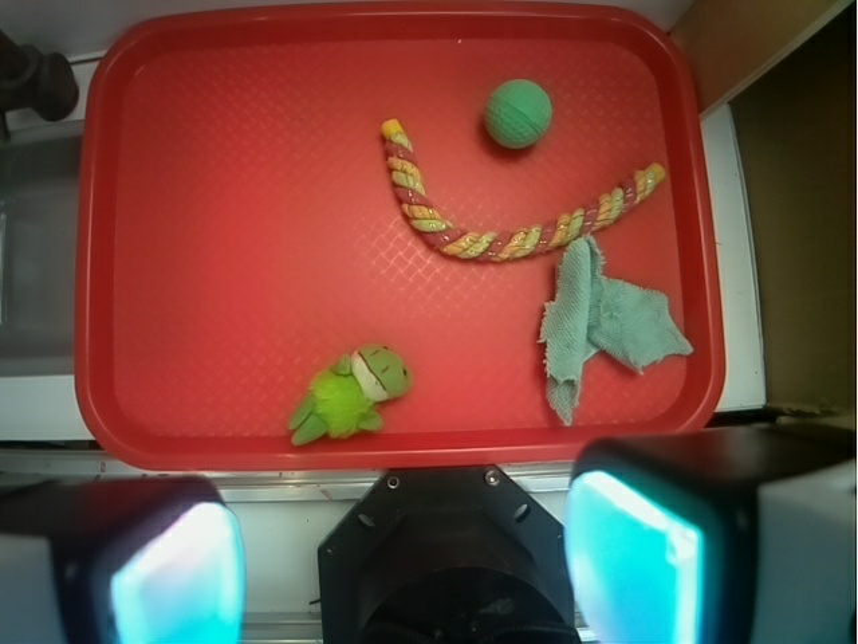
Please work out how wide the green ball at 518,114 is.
About 4.1 centimeters, judging by the image.
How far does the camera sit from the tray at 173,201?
28.3 centimeters or so.
